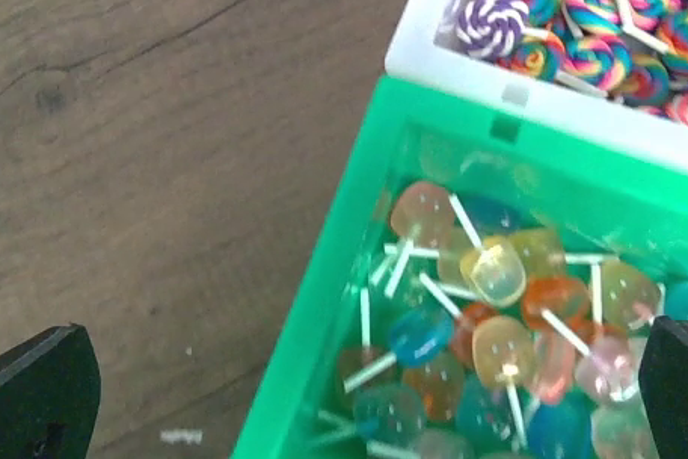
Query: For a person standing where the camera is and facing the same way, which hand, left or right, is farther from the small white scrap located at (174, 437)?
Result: Right.
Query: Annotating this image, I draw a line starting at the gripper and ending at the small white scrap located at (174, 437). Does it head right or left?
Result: Left.
